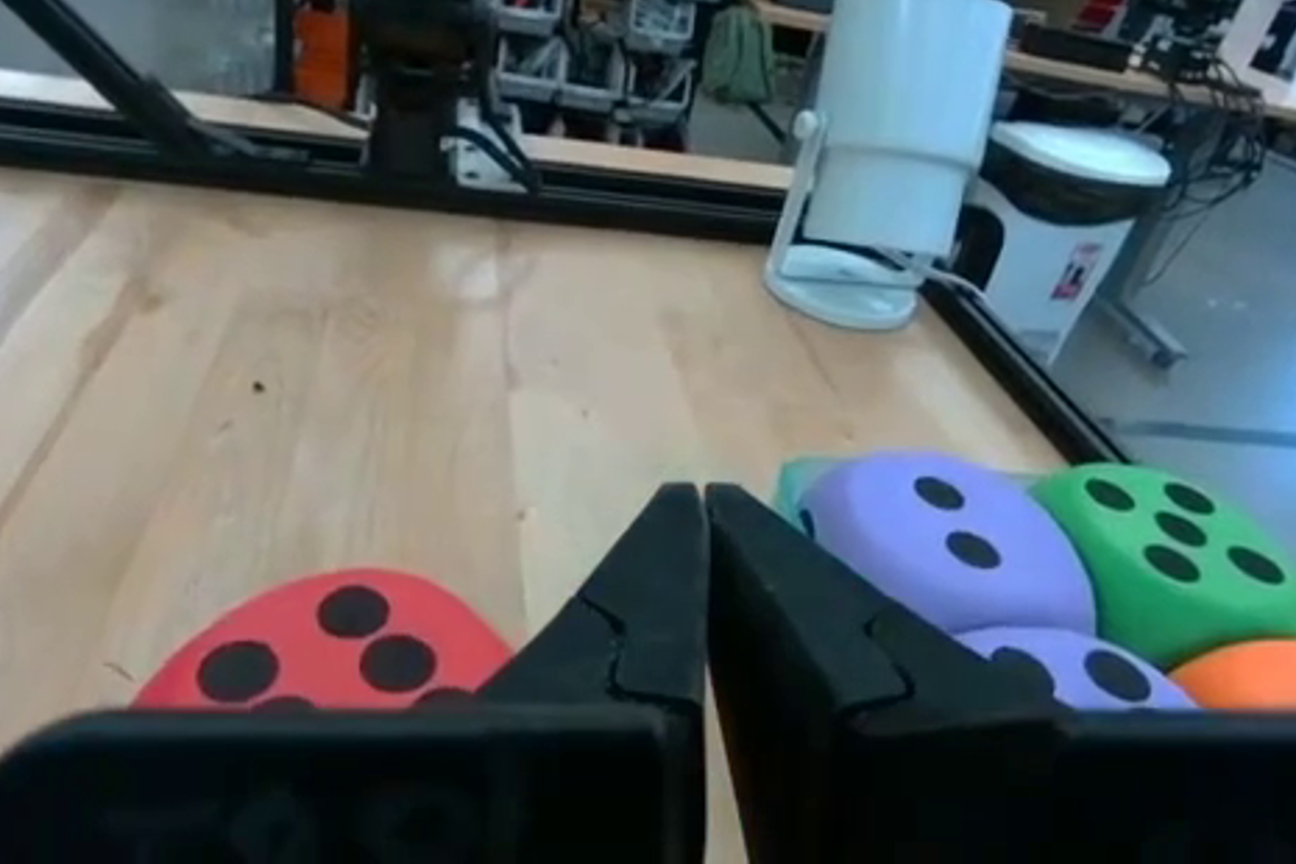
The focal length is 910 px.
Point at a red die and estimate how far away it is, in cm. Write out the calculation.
Pixel: (355, 639)
Opposite edges: (190, 639), (500, 639)
Span in pixels = 500 − 190 = 310 px
Real span ≈ 7.0 cm
Depth = focal length × real span / span in pixels = 910 × 7.0 / 310 = 20.5 cm
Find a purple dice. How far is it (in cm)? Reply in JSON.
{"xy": [929, 519], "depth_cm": 28.3}
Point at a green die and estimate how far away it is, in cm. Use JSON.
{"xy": [1202, 589], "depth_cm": 27.5}
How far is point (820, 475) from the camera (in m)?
0.307
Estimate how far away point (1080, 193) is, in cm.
204.5
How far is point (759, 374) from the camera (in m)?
0.502
